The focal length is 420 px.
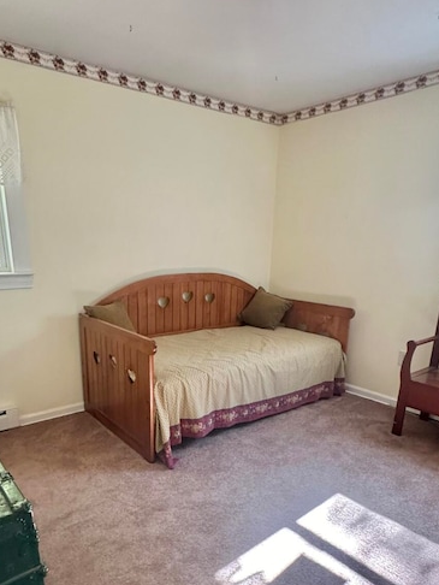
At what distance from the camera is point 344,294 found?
3.82 m

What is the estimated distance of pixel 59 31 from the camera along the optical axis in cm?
265

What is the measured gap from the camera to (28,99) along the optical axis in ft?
9.36

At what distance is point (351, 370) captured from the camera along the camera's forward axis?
3.73m

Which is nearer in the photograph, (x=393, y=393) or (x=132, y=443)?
(x=132, y=443)

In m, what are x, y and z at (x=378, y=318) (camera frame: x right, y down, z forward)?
(1.30, 0.25, 3.56)

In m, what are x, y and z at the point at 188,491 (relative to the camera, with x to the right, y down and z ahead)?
(-0.17, 1.09, 2.13)

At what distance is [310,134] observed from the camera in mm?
4087

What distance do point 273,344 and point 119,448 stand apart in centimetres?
143

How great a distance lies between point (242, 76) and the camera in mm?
3329

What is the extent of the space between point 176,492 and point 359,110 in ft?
10.6

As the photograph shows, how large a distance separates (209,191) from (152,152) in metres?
0.63

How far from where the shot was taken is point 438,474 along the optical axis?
2.41 metres

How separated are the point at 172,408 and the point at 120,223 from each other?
155 centimetres

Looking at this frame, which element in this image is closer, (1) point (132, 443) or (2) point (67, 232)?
(1) point (132, 443)

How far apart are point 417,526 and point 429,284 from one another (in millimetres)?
1876

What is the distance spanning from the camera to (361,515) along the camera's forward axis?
1.99m

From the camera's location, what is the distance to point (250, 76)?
131 inches

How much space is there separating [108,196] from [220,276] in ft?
4.05

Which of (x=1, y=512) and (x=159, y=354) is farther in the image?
(x=159, y=354)

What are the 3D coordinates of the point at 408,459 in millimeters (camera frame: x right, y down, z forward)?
(1196, 1070, 2583)

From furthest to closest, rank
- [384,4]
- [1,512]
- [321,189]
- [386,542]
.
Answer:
[321,189] > [384,4] > [386,542] > [1,512]

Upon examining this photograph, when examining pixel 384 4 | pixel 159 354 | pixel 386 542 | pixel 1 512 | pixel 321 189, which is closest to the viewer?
pixel 1 512
